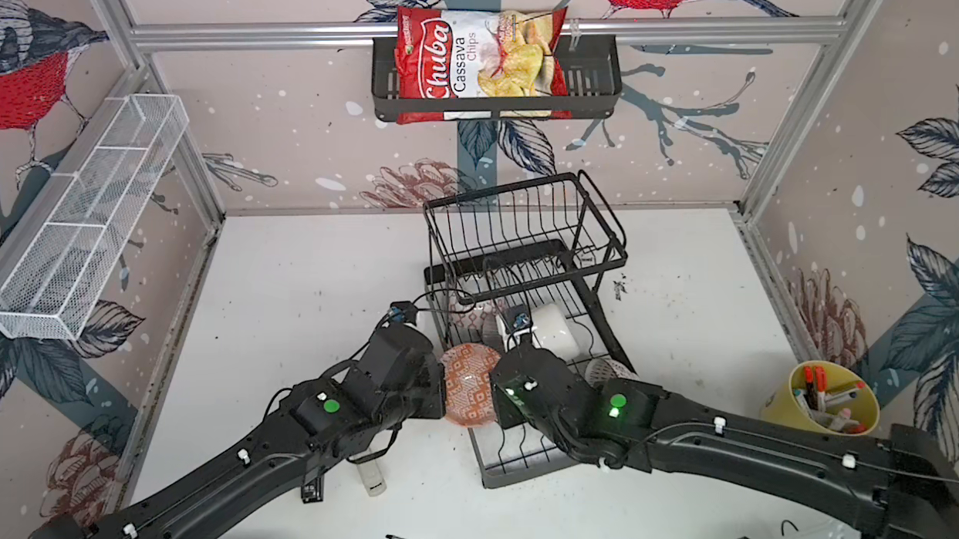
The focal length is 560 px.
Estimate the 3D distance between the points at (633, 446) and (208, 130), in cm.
97.1
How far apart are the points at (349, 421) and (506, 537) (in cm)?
39.9
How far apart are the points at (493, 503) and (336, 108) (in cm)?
75.8
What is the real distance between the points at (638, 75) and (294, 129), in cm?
67.3
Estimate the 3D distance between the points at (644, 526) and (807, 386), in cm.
31.9
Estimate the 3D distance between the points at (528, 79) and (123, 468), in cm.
91.8
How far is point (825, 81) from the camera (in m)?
0.99
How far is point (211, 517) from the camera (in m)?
0.46
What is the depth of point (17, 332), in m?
0.67
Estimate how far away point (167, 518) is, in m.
0.44
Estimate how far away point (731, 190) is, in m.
1.25
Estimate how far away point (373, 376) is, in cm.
58.8
